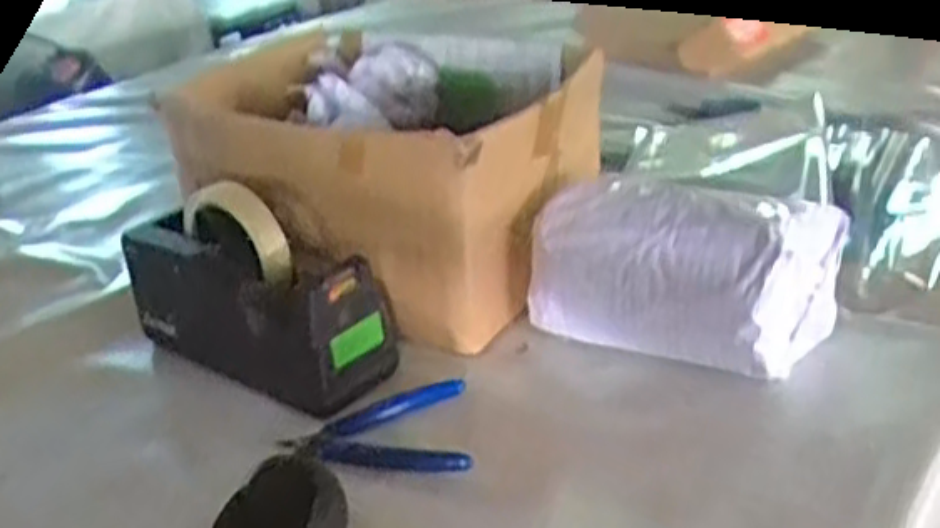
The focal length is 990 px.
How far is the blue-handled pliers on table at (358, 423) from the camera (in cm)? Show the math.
Endpoints: (277, 443), (465, 383)
Physical size ≈ 12.6 cm
Apparent size = √((465 - 277)² + (443 - 383)²) = 197 px
Distance = focal length · physical size / apparent size = 990 · 12.6 / 197 = 63.3 cm
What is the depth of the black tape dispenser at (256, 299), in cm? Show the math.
Endpoints: (132, 227), (384, 380)
Physical size ≈ 20.8 cm
Apparent size = √((384 - 132)² + (380 - 227)²) = 295 px
Distance = focal length · physical size / apparent size = 990 · 20.8 / 295 = 69.8 cm
